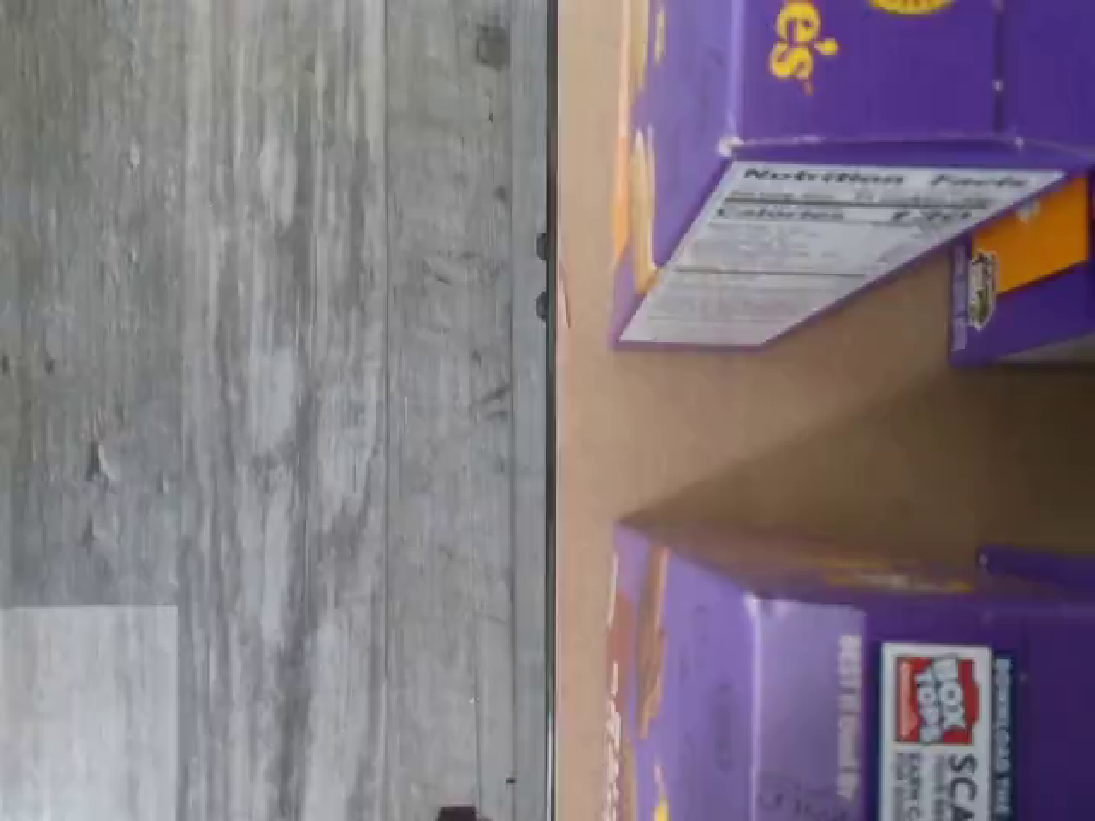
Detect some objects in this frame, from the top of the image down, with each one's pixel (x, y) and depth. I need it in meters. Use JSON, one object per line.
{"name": "purple cardboard box", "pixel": [787, 158], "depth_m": 0.125}
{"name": "purple cardboard box", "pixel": [1023, 283], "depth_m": 0.270}
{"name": "purple cardboard box", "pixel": [748, 679], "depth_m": 0.122}

